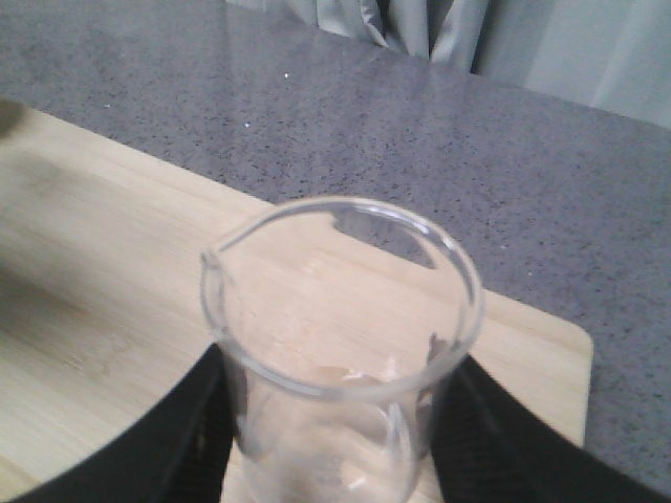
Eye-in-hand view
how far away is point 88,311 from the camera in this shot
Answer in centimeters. 18.2 cm from the camera.
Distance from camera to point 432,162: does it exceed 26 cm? yep
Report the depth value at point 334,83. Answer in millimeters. Looks like 429 mm.
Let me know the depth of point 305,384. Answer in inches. It's about 3.0 in away.
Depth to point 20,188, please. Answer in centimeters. I'd say 23.4 cm.
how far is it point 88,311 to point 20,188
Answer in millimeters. About 90 mm.
